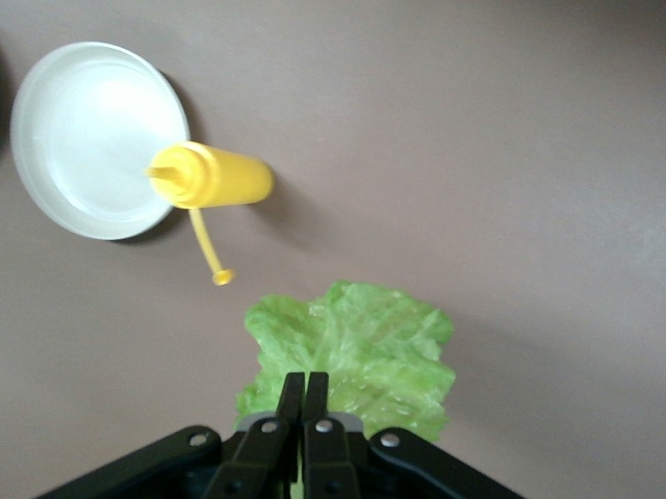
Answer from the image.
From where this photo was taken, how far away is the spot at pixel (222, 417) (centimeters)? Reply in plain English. Measured from the camera, the spot at pixel (222, 417) is 47.4 cm away.
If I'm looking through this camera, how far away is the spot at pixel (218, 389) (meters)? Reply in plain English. The camera is separated from the spot at pixel (218, 389) by 0.468 m.
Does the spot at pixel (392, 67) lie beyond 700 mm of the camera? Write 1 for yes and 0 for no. 0
